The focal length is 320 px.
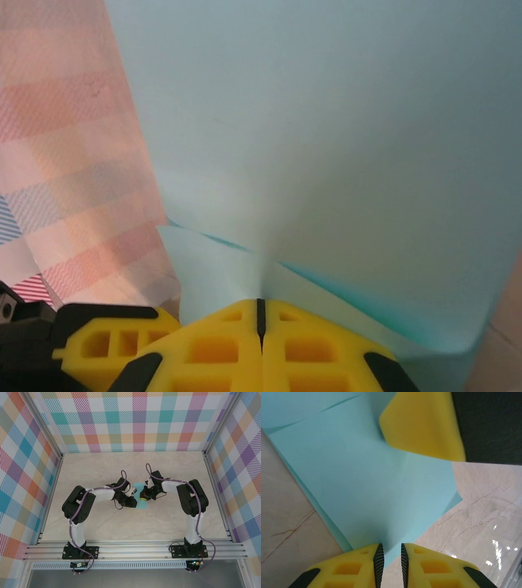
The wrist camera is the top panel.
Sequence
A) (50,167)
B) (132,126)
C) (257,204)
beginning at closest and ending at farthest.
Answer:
(257,204) < (132,126) < (50,167)

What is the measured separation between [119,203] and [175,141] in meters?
0.071

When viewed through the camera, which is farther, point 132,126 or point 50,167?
point 50,167

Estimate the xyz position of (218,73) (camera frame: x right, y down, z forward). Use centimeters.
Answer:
(-0.9, -2.8, 7.2)

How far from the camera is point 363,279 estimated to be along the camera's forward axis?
6.6cm

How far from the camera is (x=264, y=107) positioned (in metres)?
0.066

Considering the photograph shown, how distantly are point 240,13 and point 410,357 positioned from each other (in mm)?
77

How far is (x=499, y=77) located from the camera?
3.9cm

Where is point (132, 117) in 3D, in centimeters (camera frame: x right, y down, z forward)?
(-4.2, -2.7, 10.8)

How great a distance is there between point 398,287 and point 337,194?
0.069 ft

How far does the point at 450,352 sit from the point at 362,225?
29mm

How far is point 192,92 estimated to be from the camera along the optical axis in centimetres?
8.1

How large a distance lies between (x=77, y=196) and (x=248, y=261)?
0.156m

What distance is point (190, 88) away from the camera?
3.18 inches

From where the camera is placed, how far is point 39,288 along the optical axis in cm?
64.6

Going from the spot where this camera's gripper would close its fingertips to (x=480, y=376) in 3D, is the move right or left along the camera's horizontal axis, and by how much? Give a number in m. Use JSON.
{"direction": "right", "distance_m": 0.038}

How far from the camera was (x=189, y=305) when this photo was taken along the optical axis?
126 millimetres

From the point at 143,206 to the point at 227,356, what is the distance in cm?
7.9

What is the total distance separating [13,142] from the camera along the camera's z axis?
0.274 meters

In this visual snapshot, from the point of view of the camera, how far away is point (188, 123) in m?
0.086

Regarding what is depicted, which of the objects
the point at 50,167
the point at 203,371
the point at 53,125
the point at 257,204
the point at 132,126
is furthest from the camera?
the point at 50,167

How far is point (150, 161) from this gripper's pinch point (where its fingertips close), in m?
0.064

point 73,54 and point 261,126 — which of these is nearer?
point 261,126

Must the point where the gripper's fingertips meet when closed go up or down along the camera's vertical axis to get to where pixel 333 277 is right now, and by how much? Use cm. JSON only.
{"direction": "up", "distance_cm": 1.7}

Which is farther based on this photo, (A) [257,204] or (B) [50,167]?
(B) [50,167]

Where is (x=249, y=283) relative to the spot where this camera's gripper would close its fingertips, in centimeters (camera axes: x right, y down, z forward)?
(-0.4, -1.0, 0.0)

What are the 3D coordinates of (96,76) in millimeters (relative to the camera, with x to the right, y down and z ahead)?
(-59, -44, 115)
